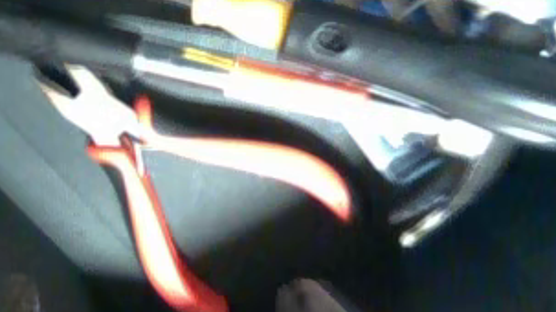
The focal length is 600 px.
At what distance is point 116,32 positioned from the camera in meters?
0.151

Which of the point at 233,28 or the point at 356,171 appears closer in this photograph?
the point at 233,28

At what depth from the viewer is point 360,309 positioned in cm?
19.9

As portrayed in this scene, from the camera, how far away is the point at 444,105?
14.7 centimetres

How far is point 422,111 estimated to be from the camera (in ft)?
0.538

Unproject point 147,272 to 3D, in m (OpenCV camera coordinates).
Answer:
(-0.043, 0.038, 0.196)

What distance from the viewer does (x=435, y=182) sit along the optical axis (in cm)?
18.4

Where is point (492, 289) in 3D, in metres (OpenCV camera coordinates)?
(0.057, 0.036, 0.181)

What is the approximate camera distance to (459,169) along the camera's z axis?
0.177m

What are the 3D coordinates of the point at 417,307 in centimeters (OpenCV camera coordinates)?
(3.9, 4.3, 18.9)

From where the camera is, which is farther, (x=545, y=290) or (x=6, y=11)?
(x=545, y=290)

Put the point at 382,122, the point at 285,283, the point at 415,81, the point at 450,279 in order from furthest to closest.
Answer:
the point at 285,283, the point at 450,279, the point at 382,122, the point at 415,81

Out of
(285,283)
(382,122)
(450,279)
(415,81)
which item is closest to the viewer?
(415,81)

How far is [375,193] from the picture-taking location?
205 millimetres

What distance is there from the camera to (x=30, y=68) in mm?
166

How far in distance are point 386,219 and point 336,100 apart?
0.061 metres

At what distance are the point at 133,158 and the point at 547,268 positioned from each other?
11.8cm

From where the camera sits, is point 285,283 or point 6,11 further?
point 285,283

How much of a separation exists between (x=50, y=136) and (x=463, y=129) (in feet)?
0.386

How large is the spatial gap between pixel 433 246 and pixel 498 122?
2.61 inches

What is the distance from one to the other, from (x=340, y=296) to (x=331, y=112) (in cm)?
7.0

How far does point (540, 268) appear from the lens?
7.01 inches

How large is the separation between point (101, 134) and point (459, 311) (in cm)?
11.2
